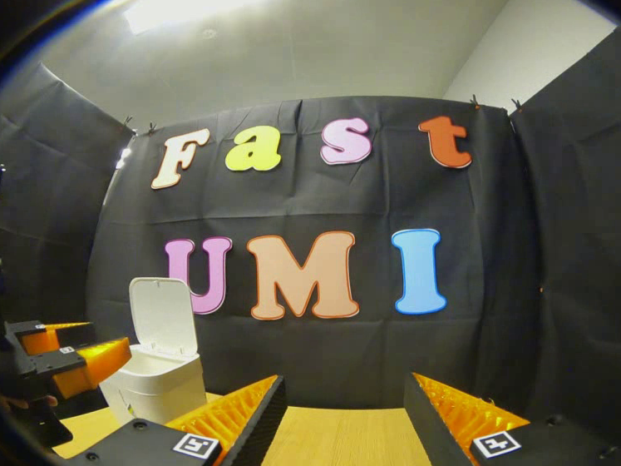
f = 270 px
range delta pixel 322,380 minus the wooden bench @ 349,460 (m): 0.333
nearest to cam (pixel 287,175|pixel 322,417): pixel 322,417
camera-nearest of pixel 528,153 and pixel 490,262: pixel 490,262
